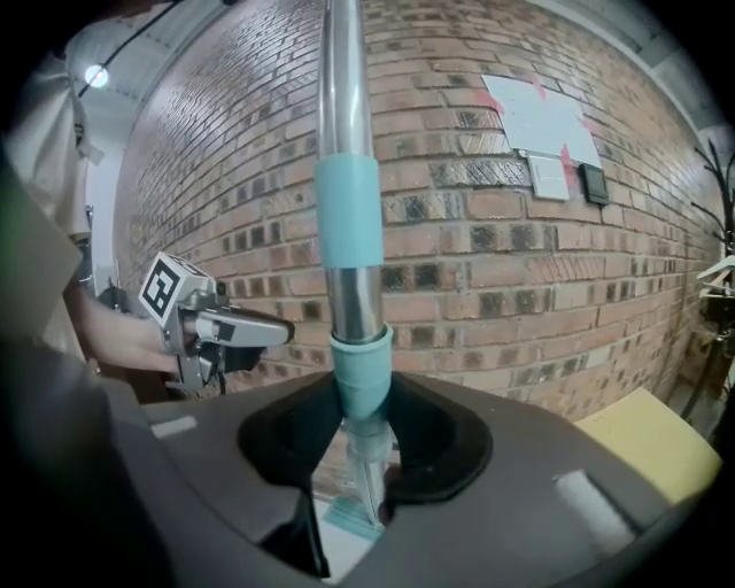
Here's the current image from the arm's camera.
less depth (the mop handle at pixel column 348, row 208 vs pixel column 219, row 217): The mop handle at pixel column 348, row 208.
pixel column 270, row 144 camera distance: 32.7 cm.
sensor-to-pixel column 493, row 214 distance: 26.2 cm.
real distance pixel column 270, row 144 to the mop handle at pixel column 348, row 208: 48.9 cm.
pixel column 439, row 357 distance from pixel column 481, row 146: 43.0 cm.
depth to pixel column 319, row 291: 36.2 cm.
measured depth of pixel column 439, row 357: 33.2 cm.
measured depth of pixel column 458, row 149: 25.3 cm.
